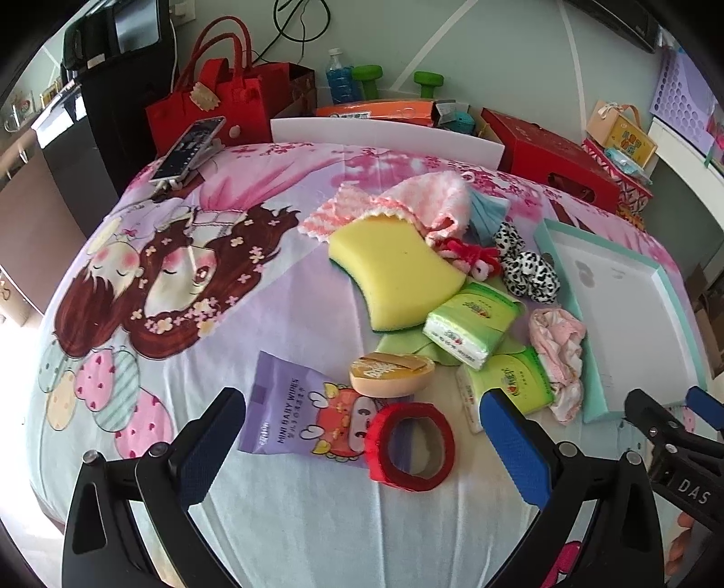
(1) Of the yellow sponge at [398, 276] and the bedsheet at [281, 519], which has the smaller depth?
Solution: the bedsheet
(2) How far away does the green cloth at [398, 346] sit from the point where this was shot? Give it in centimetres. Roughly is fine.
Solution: about 19 cm
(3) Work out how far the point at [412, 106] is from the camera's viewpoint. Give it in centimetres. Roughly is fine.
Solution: about 35 cm
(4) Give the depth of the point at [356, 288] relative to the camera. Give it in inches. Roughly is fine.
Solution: about 9 in
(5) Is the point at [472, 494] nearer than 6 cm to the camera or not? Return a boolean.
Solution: false
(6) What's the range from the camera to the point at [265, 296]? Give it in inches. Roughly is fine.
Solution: about 8 in
